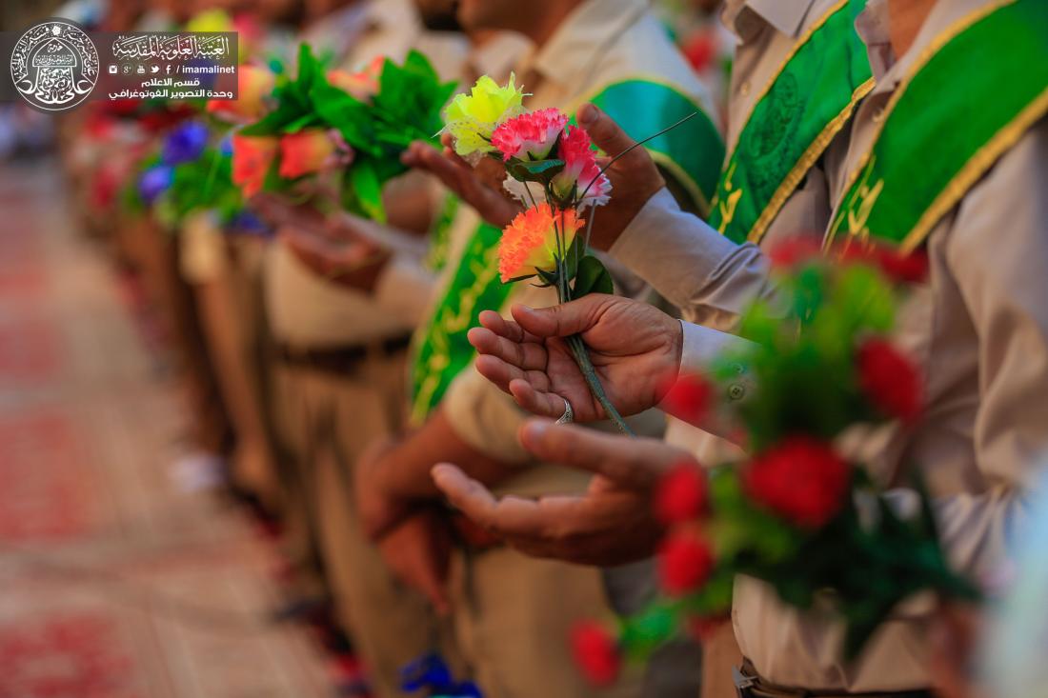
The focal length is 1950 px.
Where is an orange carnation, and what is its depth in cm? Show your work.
Location: (535, 241)
Opposite edges: (499, 271), (574, 209)
Apparent span = √((574 - 499)² + (271 - 209)²) = 97 px
True span ≈ 7.0 cm
Distance from the camera = focal length · true span / apparent span = 1950 · 7.0 / 97 = 140.7 cm
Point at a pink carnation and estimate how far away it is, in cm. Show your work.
Location: (580, 170)
Opposite edges: (568, 128), (590, 205)
Apparent span = √((590 - 568)² + (205 - 128)²) = 80 px
True span ≈ 5.8 cm
Distance from the camera = focal length · true span / apparent span = 1950 · 5.8 / 80 = 141.4 cm
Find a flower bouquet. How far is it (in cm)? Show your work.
Location: (797, 469)
Opposite edges: (609, 680), (882, 252)
Apparent span = √((882 - 609)² + (680 - 252)²) = 508 px
True span ≈ 29.2 cm
Distance from the camera = focal length · true span / apparent span = 1950 · 29.2 / 508 = 112.1 cm
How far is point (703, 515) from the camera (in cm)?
112.7
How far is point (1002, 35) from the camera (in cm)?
132.1
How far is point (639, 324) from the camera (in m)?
1.416
